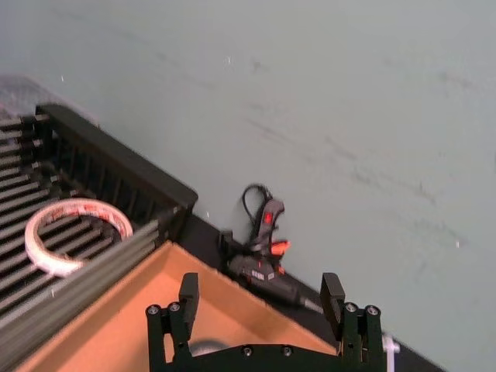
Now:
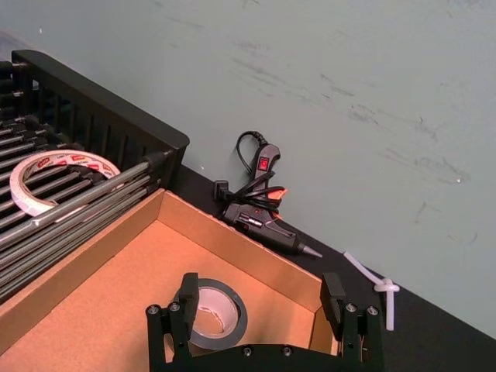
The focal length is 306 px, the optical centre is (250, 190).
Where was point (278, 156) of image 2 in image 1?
[282, 210]
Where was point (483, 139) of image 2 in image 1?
[480, 207]
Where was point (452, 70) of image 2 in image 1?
[449, 142]
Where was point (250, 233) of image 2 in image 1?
[253, 287]
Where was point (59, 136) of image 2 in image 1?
[73, 184]
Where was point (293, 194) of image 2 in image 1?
[296, 246]
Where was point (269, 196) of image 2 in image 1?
[272, 249]
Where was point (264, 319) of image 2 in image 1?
out of view
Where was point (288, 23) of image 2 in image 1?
[296, 90]
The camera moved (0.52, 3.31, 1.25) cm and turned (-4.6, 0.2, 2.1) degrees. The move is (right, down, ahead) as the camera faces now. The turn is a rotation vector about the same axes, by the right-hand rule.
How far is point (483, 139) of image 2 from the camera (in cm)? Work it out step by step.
In image 1: (480, 207)
Lens distortion: small
Corrected for the turn = (480, 207) rotated by (4.6, -0.2, -2.1) degrees = (478, 174)
Shift in y = 174 - 139 = 35 px
Pixels from centre = 174 - 190 = -16 px
Depth = (focal length * move down - pixels from centre * move ahead) / shift = (306 * 3.31 - (-16) * 1.25) / 35 = (1012.86 - (-20)) / 35 = 1032.86 / 35 = 29.5 cm
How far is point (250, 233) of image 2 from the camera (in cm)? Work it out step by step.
In image 1: (253, 287)
Lens distortion: small
Corrected for the turn = (253, 287) rotated by (4.6, -0.2, -2.1) degrees = (255, 260)
Shift in y = 260 - 233 = 27 px
Pixels from centre = 260 - 190 = 70 px
Depth = (focal length * move down - pixels from centre * move ahead) / shift = (306 * 3.31 - 70 * 1.25) / 27 = (1012.86 - 87.5) / 27 = 925.36 / 27 = 34.3 cm
